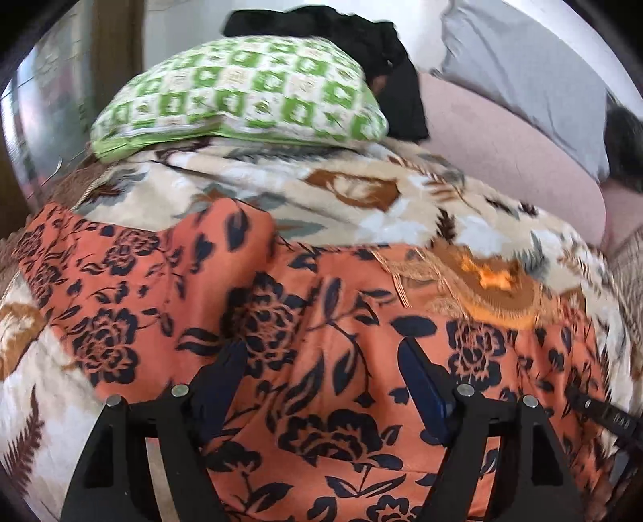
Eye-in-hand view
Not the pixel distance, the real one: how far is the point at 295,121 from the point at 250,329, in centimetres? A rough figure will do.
Approximately 27 centimetres
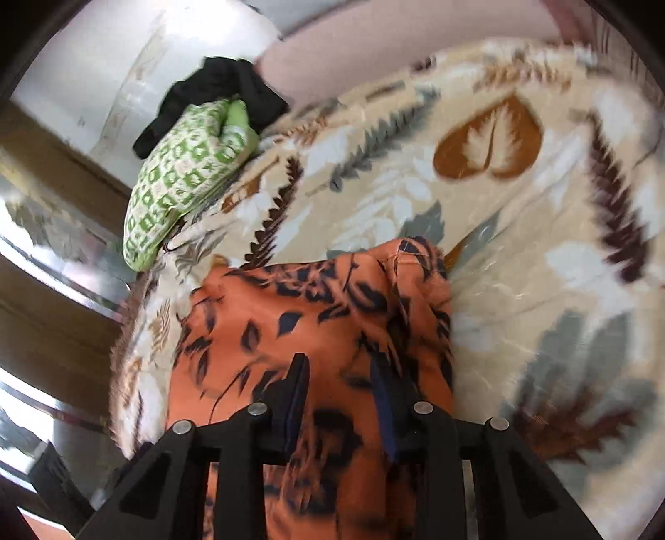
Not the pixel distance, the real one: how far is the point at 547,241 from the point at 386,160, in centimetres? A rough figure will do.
Approximately 19 centimetres
